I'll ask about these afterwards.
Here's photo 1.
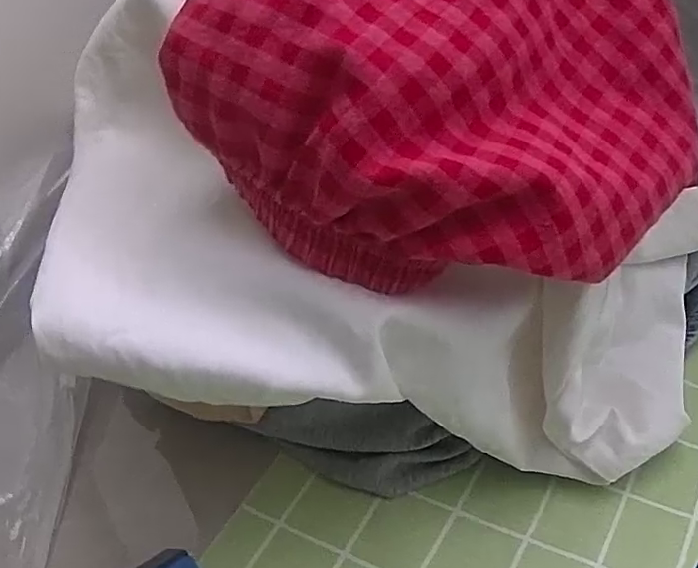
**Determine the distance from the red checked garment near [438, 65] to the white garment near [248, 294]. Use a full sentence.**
Measured point to point, the red checked garment near [438, 65] and the white garment near [248, 294] are 10.9 cm apart.

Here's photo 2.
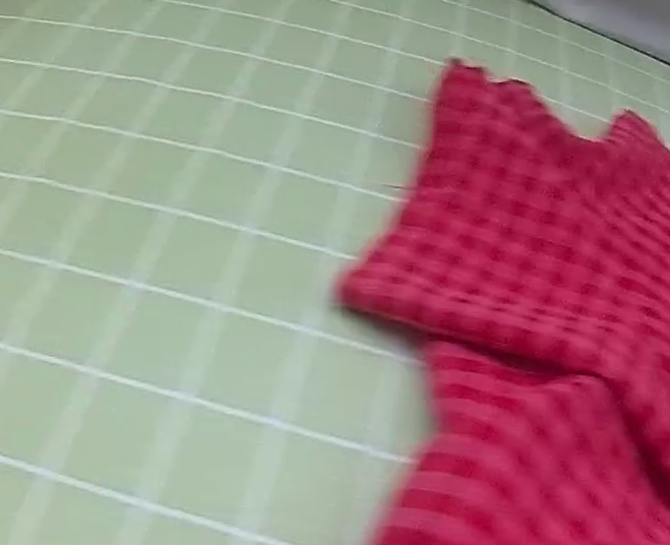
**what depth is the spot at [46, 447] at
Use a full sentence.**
From the look of it, the spot at [46, 447] is 25.2 cm from the camera.

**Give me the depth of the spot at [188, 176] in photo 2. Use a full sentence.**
The spot at [188, 176] in photo 2 appears at a camera distance of 35.3 cm.

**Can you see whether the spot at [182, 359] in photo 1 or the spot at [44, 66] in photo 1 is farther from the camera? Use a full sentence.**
Of the spot at [182, 359] in photo 1 and the spot at [44, 66] in photo 1, the one with the larger depth is the spot at [44, 66] in photo 1.

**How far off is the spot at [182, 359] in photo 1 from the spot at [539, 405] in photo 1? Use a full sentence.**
The distance from the spot at [539, 405] in photo 1 to the spot at [182, 359] in photo 1 is 15.9 cm.

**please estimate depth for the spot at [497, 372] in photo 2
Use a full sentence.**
From the look of it, the spot at [497, 372] in photo 2 is 28.5 cm from the camera.

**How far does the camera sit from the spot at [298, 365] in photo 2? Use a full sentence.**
Along the camera's viewing axis, the spot at [298, 365] in photo 2 is 29.5 cm out.

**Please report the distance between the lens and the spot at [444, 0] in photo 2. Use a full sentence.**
The camera's distance to the spot at [444, 0] in photo 2 comes out to 52.2 cm.

